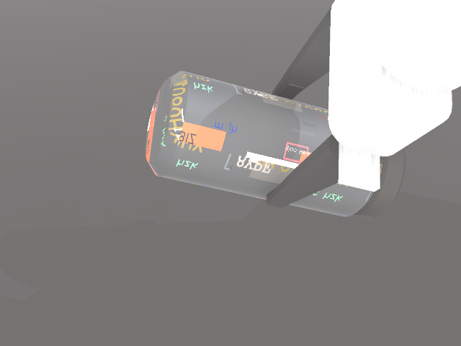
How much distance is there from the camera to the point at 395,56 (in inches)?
12.96

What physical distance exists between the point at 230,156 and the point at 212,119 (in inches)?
0.91

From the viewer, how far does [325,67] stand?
17.72 inches

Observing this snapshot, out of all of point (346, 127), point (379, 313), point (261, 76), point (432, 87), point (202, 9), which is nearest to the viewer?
point (432, 87)

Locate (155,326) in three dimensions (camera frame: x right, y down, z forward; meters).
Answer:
(-0.044, 0.090, 0.470)

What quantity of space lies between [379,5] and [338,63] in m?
0.052

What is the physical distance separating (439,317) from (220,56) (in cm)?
52.9

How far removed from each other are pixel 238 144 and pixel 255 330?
0.111 meters

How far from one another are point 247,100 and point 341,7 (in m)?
0.085

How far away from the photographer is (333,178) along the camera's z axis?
1.346ft

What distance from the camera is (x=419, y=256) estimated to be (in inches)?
21.10

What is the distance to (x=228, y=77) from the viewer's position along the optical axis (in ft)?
2.850

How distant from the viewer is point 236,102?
17.44 inches

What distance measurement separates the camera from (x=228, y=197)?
61.6 centimetres

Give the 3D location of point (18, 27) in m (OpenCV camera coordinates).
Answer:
(-0.282, -0.194, 1.064)

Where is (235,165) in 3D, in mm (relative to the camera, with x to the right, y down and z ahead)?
(3, -4, 443)

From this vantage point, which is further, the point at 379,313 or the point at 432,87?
the point at 379,313

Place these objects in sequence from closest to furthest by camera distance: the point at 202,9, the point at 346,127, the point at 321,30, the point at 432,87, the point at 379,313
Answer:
the point at 432,87 → the point at 346,127 → the point at 321,30 → the point at 379,313 → the point at 202,9

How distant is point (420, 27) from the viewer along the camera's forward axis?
31.2 centimetres

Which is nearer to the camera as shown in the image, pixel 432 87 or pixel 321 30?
pixel 432 87

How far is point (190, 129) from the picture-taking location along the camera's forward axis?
1.408 ft

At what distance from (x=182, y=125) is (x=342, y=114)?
0.101 metres

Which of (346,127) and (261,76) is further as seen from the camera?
(261,76)
